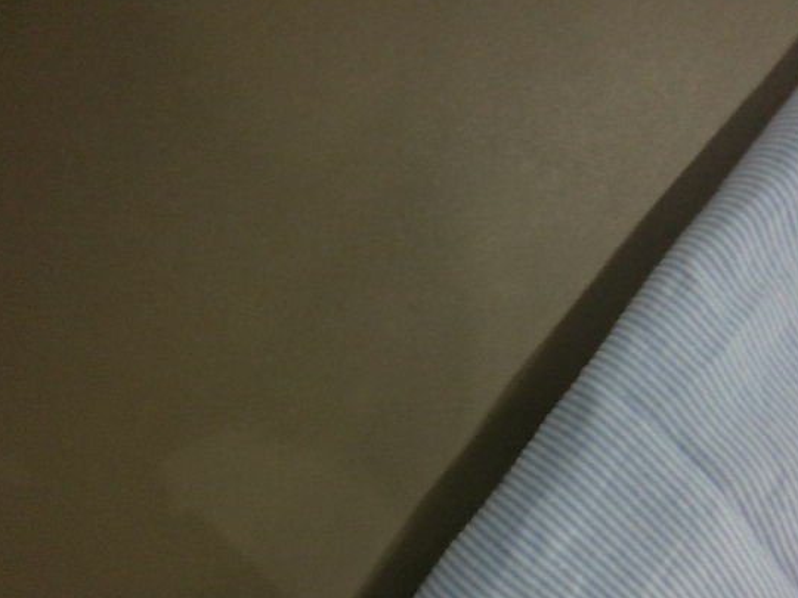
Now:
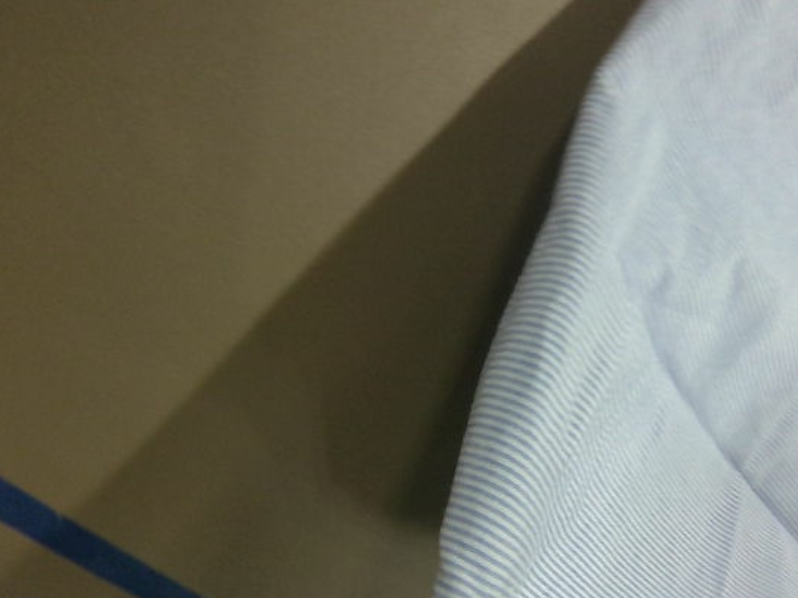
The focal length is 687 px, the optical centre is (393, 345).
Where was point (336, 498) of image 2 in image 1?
out of view
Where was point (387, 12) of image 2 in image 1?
[478, 226]
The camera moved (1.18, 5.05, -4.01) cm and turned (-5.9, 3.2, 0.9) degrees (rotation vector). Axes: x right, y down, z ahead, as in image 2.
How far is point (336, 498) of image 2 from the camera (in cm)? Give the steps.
In image 1: out of view, so can't triangulate
Estimated depth ≈ 22.7 cm
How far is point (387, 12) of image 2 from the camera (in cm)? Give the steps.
In image 1: (478, 226)
Lens distortion: small
Corrected for the turn = (478, 226) rotated by (5.9, -3.2, -0.9) degrees = (438, 151)
Disparity in y = 151 - 12 = 139 px
Pixels from centre = 151 - 345 = -194 px
Depth = (focal length × move down - pixels from centre × move ahead) / disparity = (687 × 5.05 - (-194) × (-4.01)) / 139 = (3469.35 - 777.94) / 139 = 2691.41 / 139 = 19.4 cm
